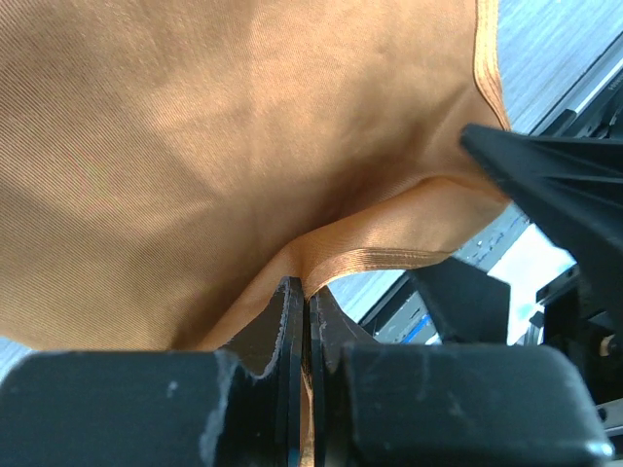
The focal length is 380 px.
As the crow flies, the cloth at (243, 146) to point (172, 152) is 2.7 cm.
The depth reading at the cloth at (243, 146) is 14.3 cm.
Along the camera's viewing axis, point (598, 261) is 12.7 cm out.
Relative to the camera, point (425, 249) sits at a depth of 17.5 cm.
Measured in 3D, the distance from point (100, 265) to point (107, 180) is 3.1 cm.
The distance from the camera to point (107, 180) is 11.8 cm.
